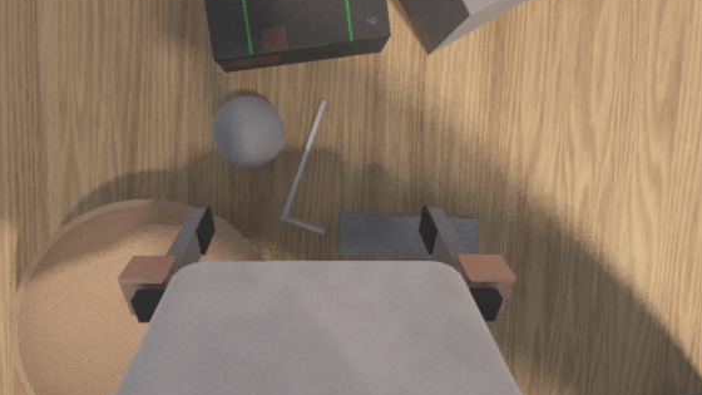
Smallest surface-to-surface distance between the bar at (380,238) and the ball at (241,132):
0.055 m
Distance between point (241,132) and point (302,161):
0.052 m
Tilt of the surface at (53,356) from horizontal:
61°
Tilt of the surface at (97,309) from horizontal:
39°
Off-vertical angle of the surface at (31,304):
15°
